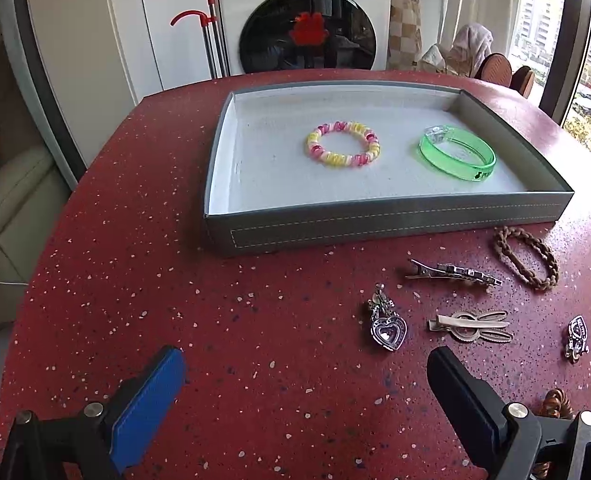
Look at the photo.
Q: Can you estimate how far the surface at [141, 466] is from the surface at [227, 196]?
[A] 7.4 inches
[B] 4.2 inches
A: [A]
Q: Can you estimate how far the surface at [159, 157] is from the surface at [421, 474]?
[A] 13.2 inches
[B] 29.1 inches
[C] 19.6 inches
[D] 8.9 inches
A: [A]
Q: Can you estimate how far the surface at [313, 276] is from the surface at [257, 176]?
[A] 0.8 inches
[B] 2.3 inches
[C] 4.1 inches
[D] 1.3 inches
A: [C]
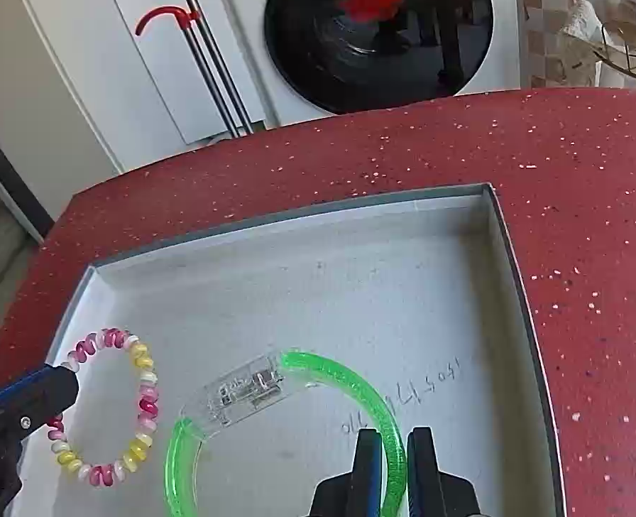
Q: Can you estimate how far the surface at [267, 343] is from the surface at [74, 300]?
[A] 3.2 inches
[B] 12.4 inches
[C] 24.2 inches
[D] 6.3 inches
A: [D]
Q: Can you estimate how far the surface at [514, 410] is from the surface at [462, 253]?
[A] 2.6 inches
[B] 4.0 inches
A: [B]
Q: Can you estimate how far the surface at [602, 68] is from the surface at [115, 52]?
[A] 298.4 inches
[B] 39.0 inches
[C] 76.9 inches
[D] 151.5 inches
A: [B]
